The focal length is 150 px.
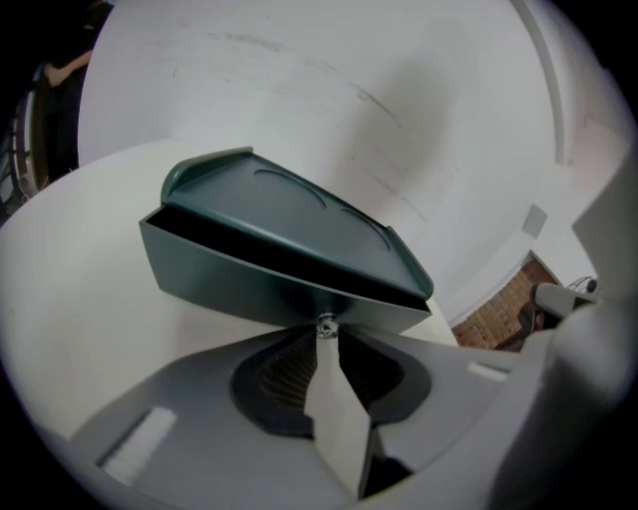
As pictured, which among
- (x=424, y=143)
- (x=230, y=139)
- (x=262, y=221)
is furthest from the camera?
(x=424, y=143)

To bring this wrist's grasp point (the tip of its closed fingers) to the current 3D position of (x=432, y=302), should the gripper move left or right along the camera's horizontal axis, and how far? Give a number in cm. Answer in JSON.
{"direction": "right", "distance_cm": 28.6}

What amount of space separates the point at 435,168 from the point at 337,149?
0.303 metres

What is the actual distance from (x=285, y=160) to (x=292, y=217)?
284 millimetres

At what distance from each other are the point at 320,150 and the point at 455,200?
19.79 inches

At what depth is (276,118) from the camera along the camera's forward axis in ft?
0.813

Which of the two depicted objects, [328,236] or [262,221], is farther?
[328,236]

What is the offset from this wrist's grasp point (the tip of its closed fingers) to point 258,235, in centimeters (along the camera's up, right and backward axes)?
(6.5, -4.5, 2.4)

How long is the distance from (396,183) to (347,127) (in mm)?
201

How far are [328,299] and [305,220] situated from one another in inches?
2.48

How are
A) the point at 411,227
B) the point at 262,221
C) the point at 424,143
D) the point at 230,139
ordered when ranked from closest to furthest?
the point at 262,221 < the point at 230,139 < the point at 424,143 < the point at 411,227

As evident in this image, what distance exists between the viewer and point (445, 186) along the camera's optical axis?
0.384 meters

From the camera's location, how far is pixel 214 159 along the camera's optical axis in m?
0.083

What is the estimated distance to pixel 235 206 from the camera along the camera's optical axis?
0.089 metres

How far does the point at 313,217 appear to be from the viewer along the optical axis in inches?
4.98

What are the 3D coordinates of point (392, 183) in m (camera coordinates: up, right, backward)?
(0.199, 0.201, -0.375)

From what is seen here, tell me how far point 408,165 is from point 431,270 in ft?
1.859

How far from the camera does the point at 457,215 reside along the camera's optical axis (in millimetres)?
463

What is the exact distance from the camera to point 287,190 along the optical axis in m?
0.135

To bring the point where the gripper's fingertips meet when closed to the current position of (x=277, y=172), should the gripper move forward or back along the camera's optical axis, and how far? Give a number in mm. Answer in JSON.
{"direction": "forward", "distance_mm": 46}

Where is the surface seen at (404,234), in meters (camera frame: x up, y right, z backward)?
(0.072, 0.302, -0.499)

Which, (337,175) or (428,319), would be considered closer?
(428,319)

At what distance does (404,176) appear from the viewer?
36.3 centimetres

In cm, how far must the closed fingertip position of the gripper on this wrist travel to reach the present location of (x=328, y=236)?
6.8

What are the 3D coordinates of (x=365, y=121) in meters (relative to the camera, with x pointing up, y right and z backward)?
(0.304, 0.102, -0.268)

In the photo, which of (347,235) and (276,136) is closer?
(347,235)

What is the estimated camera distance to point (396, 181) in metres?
0.371
